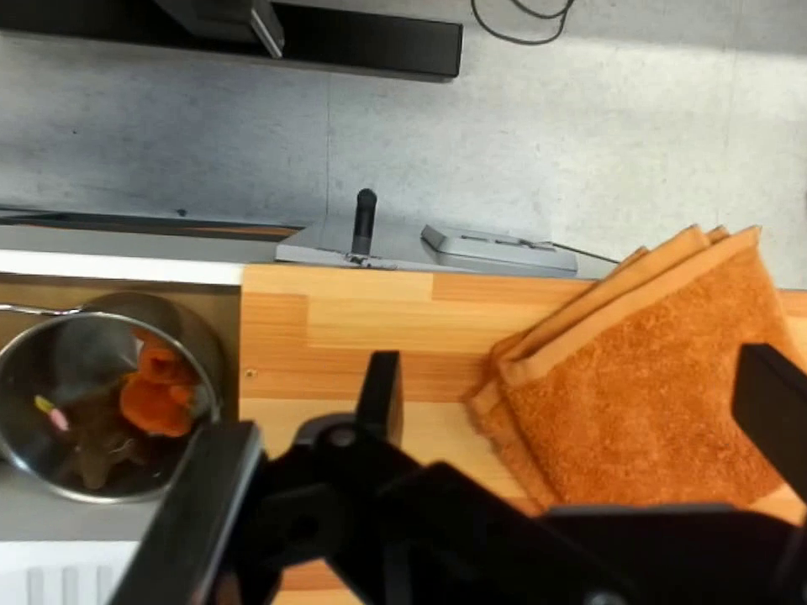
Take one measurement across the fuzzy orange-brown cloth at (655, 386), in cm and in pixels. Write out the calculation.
Real size ≈ 19.4 cm
Opposite edges: (491, 440), (790, 342)
Apparent size = √((790 - 491)² + (440 - 342)²) = 315 px
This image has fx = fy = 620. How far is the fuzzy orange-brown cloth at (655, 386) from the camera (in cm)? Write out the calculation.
Depth = focal length · real size / apparent size = 620 · 19.4 / 315 = 38.2 cm
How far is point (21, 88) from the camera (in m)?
0.840
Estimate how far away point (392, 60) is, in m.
0.851
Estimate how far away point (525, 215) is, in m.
0.971
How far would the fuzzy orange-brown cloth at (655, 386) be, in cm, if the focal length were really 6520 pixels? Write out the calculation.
Depth = focal length · real size / apparent size = 6520 · 19.4 / 315 = 401.5 cm
